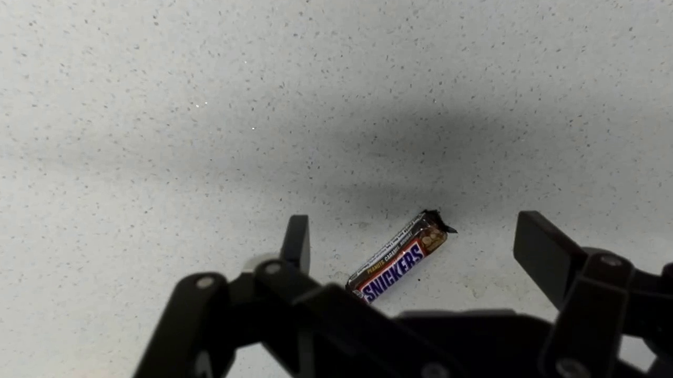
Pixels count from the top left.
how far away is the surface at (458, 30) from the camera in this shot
Seen from the camera, the surface at (458, 30) lies at a depth of 29.8 cm.

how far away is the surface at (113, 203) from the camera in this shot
Seen from the camera, the surface at (113, 203) lies at a depth of 33.9 cm.

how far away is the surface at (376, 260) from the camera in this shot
Seen from the camera, the surface at (376, 260) lies at a depth of 37.5 cm.

